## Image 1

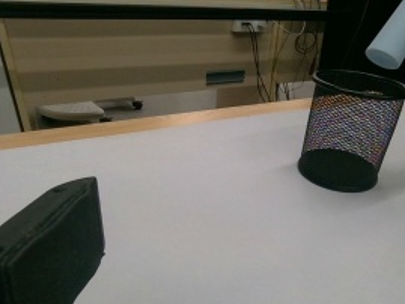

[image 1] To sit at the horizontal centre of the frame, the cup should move left.
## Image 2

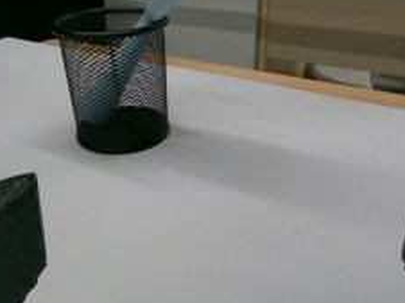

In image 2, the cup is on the left.
